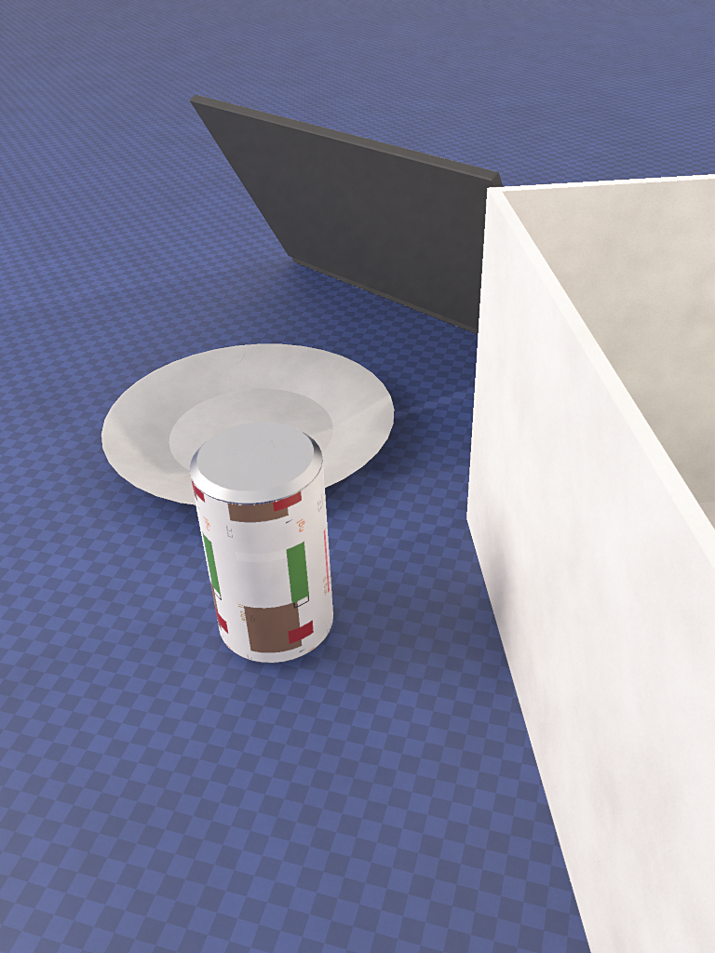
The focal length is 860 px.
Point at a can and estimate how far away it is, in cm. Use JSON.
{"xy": [265, 539], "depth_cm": 41.8}
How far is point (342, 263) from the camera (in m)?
0.831
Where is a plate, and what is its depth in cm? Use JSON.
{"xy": [241, 394], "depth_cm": 69.5}
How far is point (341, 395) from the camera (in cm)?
67.7
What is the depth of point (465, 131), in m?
1.252
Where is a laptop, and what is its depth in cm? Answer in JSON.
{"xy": [363, 208], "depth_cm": 70.6}
